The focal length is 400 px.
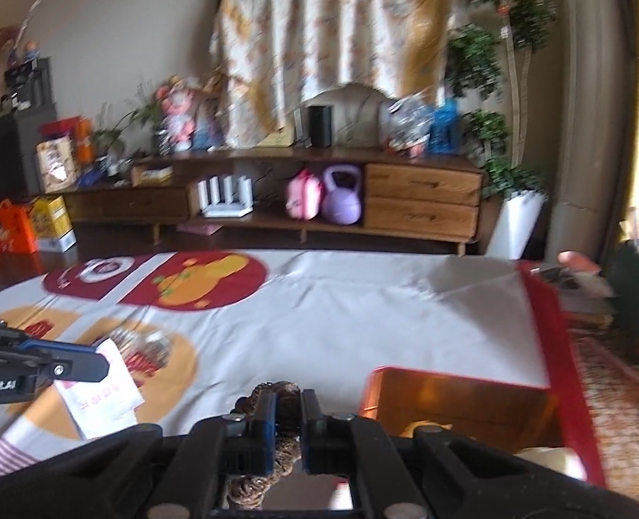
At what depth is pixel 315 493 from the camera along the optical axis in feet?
0.928

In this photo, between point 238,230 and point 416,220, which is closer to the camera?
point 416,220

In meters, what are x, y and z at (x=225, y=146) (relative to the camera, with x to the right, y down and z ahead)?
(-0.466, -0.577, 1.942)

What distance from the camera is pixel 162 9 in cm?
175.9

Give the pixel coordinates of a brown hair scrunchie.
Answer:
(276, 388)

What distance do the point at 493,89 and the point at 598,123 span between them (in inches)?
18.49

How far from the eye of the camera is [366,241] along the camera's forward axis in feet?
6.006

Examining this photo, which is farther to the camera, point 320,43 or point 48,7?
point 48,7

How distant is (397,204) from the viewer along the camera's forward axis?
167.8 centimetres

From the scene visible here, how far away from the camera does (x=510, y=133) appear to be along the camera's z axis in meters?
1.588

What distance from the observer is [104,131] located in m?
2.084

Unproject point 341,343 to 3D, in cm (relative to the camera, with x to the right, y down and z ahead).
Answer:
(2.7, 10.0, 47.7)

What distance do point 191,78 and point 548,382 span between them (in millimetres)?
2068

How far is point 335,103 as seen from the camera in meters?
1.876

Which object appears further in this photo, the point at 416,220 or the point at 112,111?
the point at 112,111

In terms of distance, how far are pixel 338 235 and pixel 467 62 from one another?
3.253 ft

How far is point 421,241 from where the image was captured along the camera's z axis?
1806mm

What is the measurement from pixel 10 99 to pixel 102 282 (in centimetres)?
234.5
